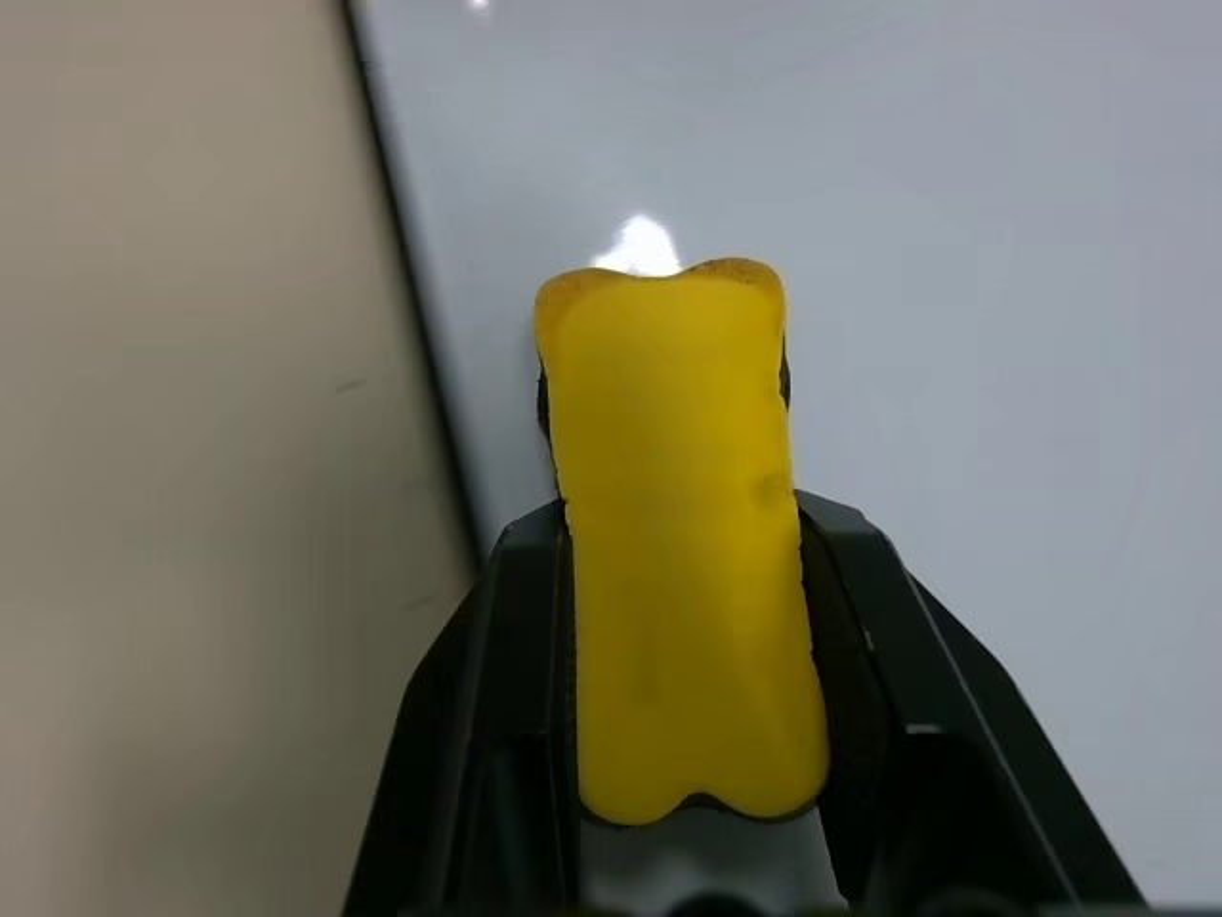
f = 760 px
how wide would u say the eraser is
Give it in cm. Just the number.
2.5
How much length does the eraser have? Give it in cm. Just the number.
6.0
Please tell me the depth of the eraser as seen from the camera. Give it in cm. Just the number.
8.1
